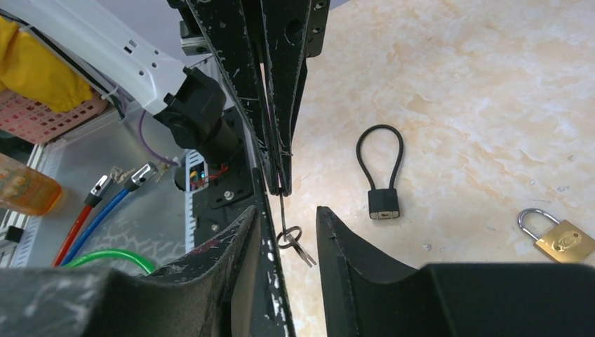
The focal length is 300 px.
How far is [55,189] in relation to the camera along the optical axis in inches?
23.50

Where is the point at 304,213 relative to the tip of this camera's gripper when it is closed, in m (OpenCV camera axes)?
(0.013, 0.035, 0.249)

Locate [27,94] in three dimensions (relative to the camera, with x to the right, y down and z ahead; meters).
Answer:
(-0.535, -0.150, 0.592)

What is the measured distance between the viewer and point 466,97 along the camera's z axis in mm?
397

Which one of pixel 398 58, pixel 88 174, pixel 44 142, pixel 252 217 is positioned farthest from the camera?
pixel 44 142

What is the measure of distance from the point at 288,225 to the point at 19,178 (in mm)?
513

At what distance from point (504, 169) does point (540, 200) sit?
4.6cm

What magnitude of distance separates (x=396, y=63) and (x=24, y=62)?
68.0 cm

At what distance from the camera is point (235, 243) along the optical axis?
95 mm

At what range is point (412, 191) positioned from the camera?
359 mm

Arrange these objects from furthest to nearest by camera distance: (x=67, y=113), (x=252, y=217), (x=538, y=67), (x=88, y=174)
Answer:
(x=67, y=113), (x=88, y=174), (x=538, y=67), (x=252, y=217)

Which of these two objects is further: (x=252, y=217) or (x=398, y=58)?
(x=398, y=58)

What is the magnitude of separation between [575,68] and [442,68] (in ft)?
0.49

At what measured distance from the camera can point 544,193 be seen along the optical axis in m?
0.31

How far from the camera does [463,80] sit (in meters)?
0.41

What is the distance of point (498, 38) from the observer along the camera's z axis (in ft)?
1.40

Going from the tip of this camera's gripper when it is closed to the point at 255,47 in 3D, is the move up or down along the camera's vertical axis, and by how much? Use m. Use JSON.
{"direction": "up", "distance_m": 0.070}

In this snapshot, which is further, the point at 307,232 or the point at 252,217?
the point at 307,232

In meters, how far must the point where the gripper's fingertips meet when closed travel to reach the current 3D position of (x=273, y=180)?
0.02

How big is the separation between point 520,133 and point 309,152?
0.26 m

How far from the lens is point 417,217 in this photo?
341 millimetres

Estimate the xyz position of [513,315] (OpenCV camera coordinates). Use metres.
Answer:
(0.022, 0.015, 0.031)

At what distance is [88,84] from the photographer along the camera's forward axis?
65.9 centimetres

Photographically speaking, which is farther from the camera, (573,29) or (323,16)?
(573,29)

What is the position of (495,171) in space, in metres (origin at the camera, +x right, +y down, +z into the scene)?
(0.221, 0.001, 0.336)

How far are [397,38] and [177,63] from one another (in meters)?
0.35

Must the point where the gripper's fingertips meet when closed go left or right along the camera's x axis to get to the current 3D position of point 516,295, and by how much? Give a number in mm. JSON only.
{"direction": "right", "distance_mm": 28}
